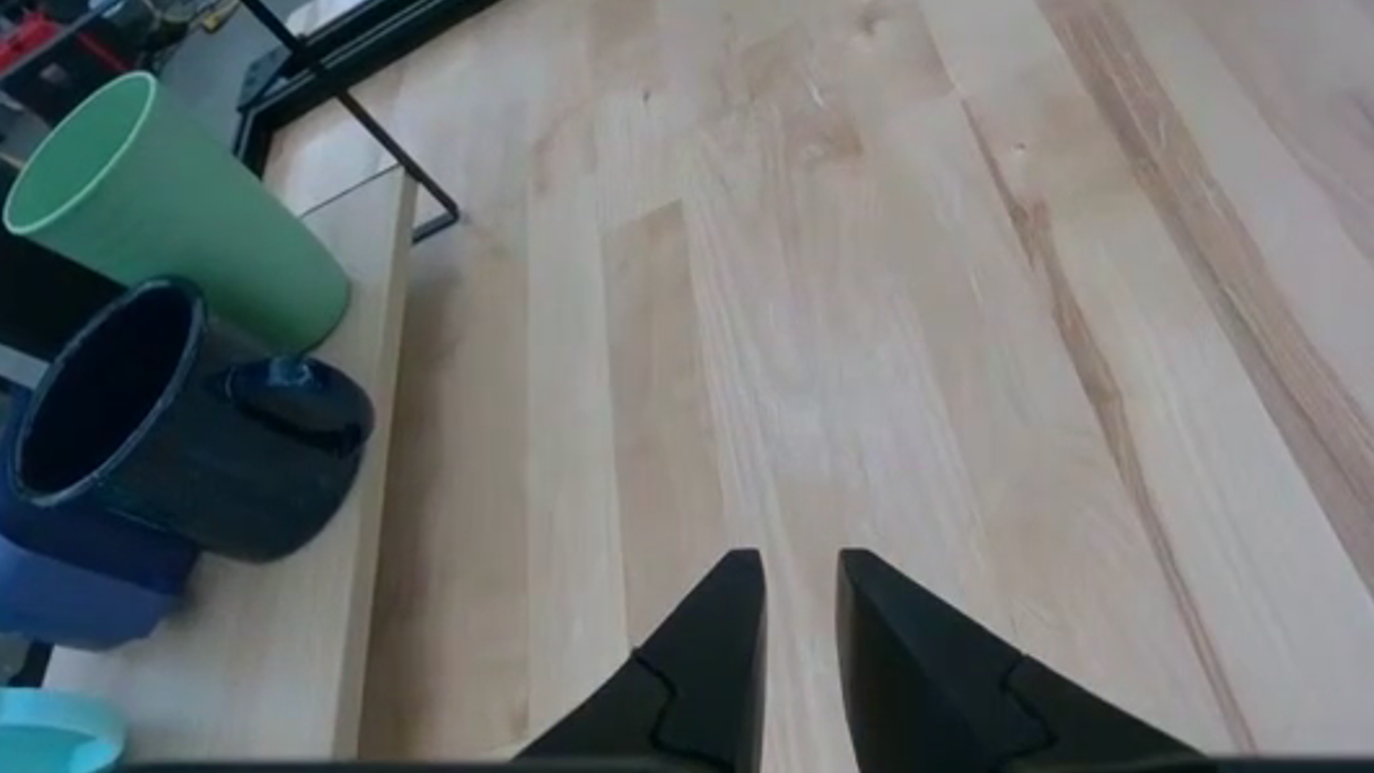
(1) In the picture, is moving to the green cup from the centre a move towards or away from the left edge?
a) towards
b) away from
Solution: a) towards
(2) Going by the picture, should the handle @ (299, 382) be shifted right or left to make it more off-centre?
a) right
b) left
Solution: b) left
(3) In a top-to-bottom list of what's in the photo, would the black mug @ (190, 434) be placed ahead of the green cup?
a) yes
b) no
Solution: b) no
